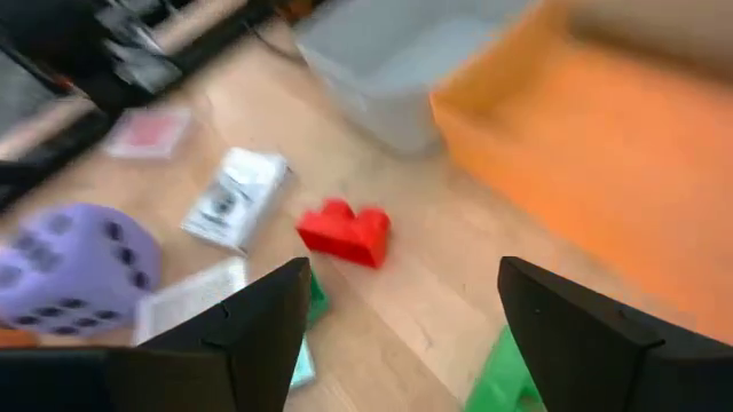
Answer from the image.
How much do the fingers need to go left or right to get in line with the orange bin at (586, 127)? Right by 15.8 centimeters.
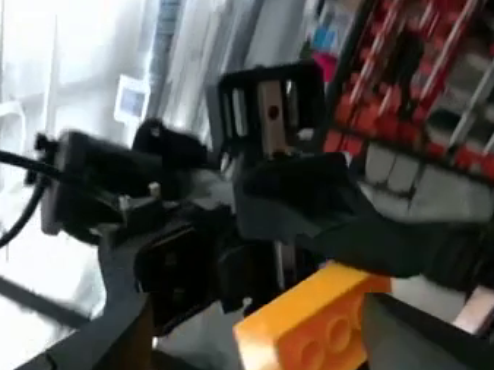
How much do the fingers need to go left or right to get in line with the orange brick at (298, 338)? Right by 1.7 centimeters.
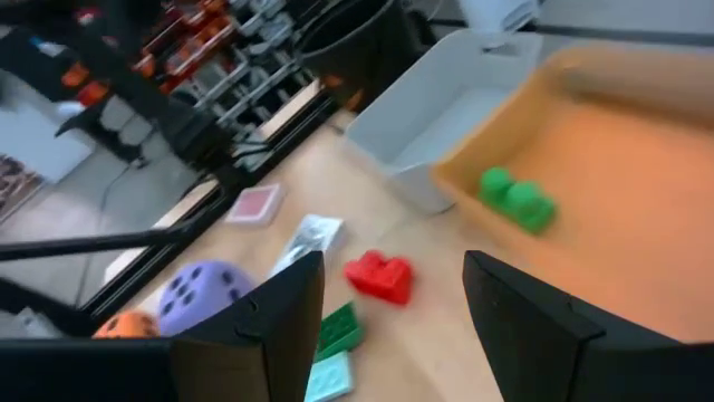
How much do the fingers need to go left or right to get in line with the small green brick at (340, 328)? Left by 2.8 centimeters.
